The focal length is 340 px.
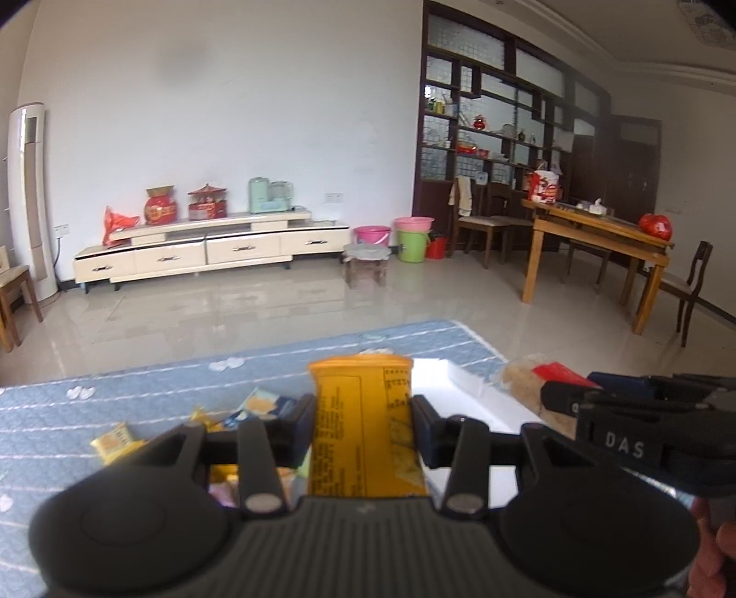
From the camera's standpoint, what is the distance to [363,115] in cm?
260.6

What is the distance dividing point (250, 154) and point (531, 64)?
11.361 ft

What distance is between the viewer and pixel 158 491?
0.183 feet

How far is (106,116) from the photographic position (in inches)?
69.00

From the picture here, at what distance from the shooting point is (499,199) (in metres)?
3.405

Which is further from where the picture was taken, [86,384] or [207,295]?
[207,295]

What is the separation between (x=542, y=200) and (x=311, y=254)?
1933 mm

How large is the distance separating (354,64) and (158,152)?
1795mm

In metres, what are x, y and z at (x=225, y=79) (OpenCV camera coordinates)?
(-1.132, -1.927, 2.057)

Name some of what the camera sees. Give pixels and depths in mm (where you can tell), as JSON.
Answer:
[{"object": "yellow snack packet", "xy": [364, 428], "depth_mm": 126}, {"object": "tan packet", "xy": [525, 382]}, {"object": "white box", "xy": [465, 391], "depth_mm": 543}]

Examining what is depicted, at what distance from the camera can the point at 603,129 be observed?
3613 millimetres

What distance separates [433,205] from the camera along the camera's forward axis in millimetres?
3163

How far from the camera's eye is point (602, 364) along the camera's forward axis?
62.23 inches

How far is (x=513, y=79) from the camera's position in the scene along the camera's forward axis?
2.927 metres

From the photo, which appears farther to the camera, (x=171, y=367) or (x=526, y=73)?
(x=526, y=73)

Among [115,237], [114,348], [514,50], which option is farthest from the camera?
[514,50]

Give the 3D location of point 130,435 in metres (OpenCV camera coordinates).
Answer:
(-0.341, 0.163, 0.388)

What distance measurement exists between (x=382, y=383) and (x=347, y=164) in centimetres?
295.3
